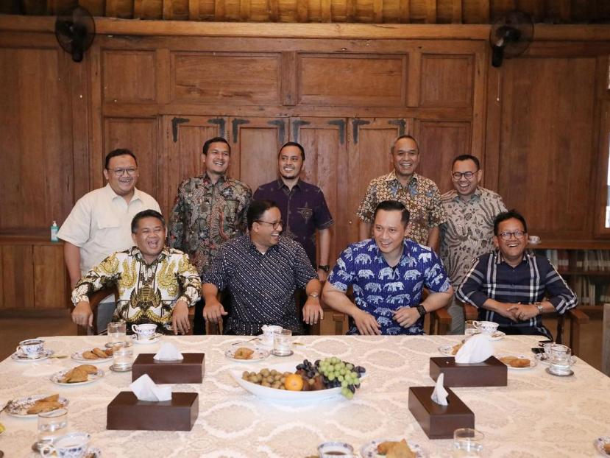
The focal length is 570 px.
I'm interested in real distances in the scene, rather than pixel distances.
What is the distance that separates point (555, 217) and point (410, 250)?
3598mm

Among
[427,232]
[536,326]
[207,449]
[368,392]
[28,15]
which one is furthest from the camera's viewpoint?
[28,15]

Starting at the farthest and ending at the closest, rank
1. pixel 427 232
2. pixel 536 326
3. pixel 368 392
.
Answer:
pixel 427 232
pixel 536 326
pixel 368 392

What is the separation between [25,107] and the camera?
5830 mm

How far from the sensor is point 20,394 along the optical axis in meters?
1.88

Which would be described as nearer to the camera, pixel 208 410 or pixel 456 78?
pixel 208 410

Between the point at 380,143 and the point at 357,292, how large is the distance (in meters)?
2.98

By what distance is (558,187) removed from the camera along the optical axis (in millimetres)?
5994

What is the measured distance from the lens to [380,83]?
5.80m

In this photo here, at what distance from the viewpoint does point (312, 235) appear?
436 centimetres

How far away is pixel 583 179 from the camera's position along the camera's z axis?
19.6ft

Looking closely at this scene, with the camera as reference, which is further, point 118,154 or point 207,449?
point 118,154

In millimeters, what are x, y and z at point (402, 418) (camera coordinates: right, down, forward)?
(296, 573, 1720)

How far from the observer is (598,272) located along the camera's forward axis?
5.83 m

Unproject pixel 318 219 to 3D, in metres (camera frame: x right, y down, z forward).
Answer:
(0.11, -0.07, 4.34)

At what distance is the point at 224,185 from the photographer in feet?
13.6

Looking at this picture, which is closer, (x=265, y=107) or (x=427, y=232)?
(x=427, y=232)

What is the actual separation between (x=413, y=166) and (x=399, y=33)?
2.21 m

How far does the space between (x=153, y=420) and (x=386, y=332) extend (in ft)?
5.55

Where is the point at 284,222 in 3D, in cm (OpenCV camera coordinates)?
(-16, -5, 432)

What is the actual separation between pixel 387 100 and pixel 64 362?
4.42 m

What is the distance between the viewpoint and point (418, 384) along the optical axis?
78.4 inches

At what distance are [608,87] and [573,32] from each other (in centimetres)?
67
